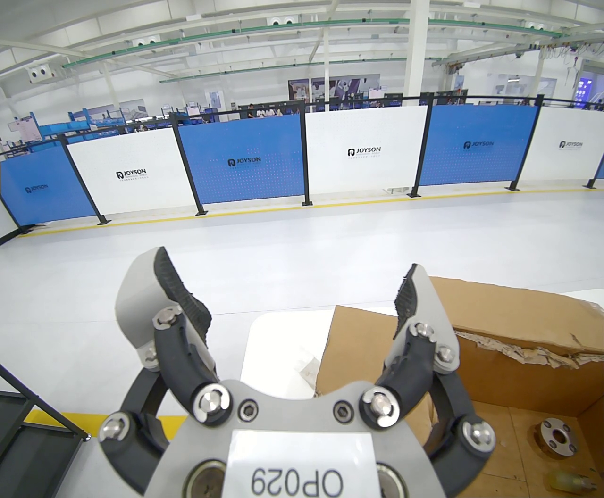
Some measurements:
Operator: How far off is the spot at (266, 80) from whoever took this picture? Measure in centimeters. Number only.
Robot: 762.9
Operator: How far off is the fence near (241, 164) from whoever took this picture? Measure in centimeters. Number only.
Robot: 266.4
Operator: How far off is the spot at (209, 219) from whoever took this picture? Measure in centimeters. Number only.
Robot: 270.4
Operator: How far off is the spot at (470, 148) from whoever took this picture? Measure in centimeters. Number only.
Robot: 261.5
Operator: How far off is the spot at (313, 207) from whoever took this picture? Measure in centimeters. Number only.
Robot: 280.8
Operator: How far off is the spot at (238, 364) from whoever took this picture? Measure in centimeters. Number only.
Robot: 111.5
